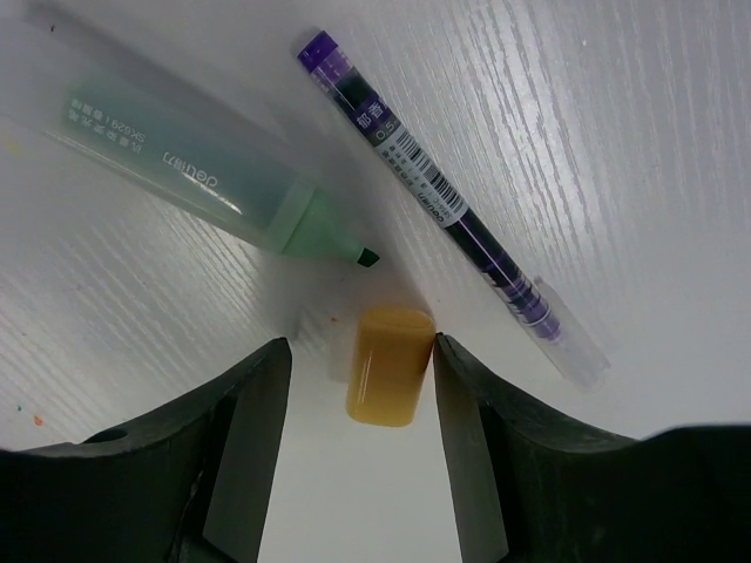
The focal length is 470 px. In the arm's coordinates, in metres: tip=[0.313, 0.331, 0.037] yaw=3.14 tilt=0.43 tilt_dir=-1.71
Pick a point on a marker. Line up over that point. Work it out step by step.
Marker: at (326, 63)
Spot straight below the gripper: (361, 344)
Offset right in the image ≈ -0.005 m
Offset up in the image ≈ 0.082 m
Image right, in the arm's axes = (cos(yaw), sin(yaw)) = (cos(3.14), sin(3.14)) = (-1.000, 0.002)
Image up, in the arm's axes = (-sin(yaw), cos(yaw)) = (-0.002, -1.000)
Move = offset right × image right + offset up × image up = -0.005 × (-1.000, 0.002) + 0.082 × (-0.002, -1.000) = (0.005, -0.082) m
Target = tip + move = (0.313, 0.331) + (0.005, -0.082) = (0.318, 0.249) m
Length of the move = √(0.005² + (-0.082)²) = 0.082 m
Lined up already (within 0.02 m)? 0.082 ≥ 0.02, so no
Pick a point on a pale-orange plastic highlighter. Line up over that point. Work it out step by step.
Pale-orange plastic highlighter: at (394, 337)
Spot straight below the gripper: (361, 344)
Offset right in the image ≈ 0.010 m
Offset up in the image ≈ 0.008 m
Image right, in the arm's axes = (cos(yaw), sin(yaw)) = (cos(3.14), sin(3.14)) = (-1.000, 0.002)
Image up, in the arm's axes = (-sin(yaw), cos(yaw)) = (-0.002, -1.000)
Move = offset right × image right + offset up × image up = 0.010 × (-1.000, 0.002) + 0.008 × (-0.002, -1.000) = (-0.010, -0.008) m
Target = tip + move = (0.313, 0.331) + (-0.010, -0.008) = (0.303, 0.323) m
Length of the move = √((-0.010)² + (-0.008)²) = 0.013 m
Lined up already (within 0.02 m)? 0.013 < 0.02, so yes
